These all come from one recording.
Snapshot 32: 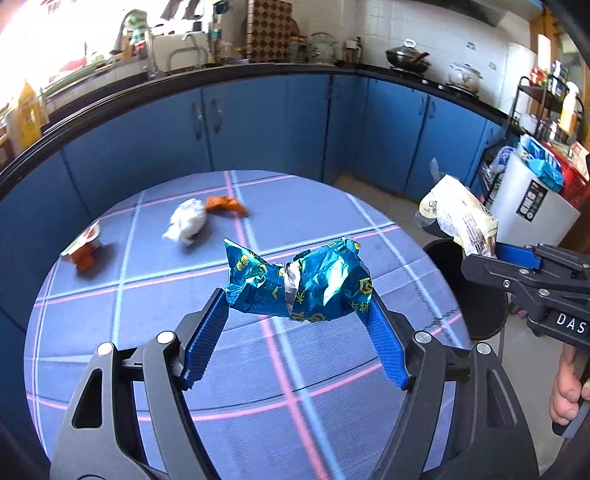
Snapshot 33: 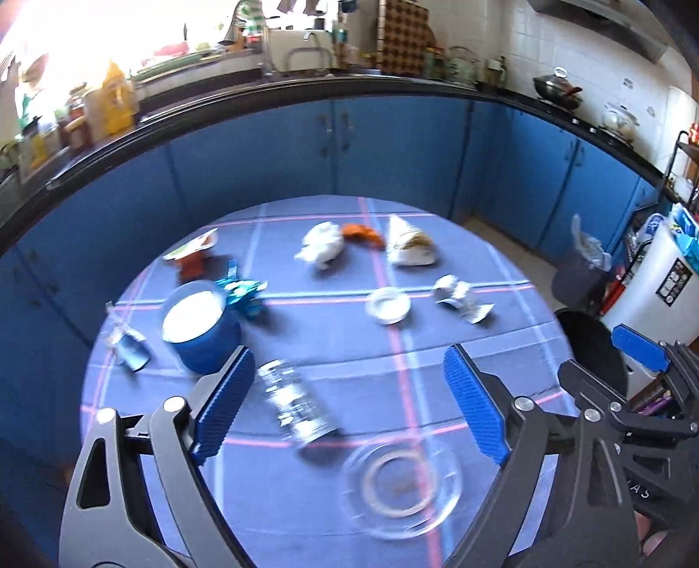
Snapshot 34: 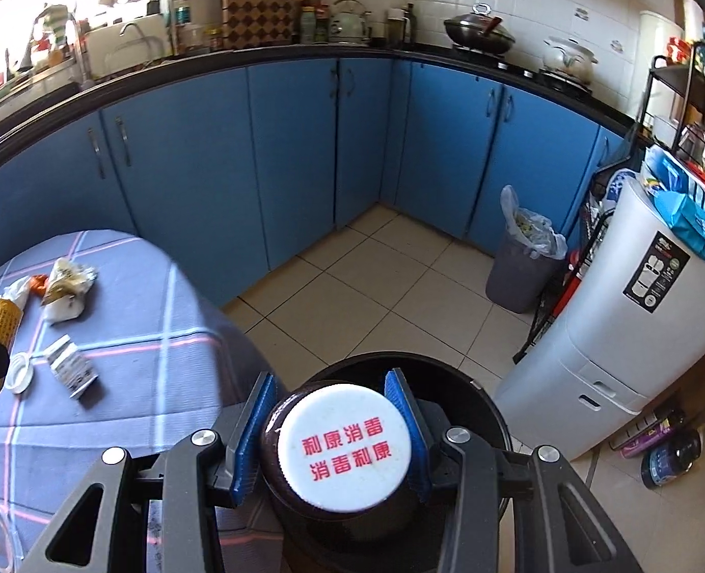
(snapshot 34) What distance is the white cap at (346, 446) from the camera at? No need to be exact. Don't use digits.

sixty-two millimetres

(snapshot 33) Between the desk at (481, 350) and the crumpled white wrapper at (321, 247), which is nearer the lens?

the desk

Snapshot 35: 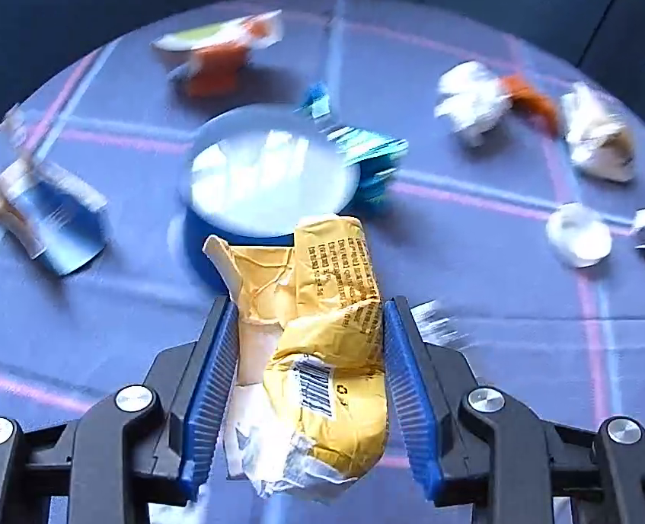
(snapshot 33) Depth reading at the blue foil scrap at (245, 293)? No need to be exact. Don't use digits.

two hundred fifty-one millimetres

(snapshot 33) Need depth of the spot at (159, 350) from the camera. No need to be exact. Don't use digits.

two hundred thirty-three millimetres

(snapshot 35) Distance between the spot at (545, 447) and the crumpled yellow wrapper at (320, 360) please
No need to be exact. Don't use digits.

fifty-eight millimetres

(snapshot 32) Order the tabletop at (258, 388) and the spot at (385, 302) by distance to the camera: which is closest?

the tabletop at (258, 388)

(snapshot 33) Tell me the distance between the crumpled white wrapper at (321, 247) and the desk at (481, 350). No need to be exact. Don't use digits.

two hundred nine millimetres

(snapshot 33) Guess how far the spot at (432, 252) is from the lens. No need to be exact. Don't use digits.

three hundred twenty-three millimetres

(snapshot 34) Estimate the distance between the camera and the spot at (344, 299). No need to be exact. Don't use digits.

one thousand eighty-six millimetres

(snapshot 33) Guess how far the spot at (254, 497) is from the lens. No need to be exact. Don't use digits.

one hundred forty-eight millimetres

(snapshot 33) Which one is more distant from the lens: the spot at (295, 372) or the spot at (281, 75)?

the spot at (281, 75)

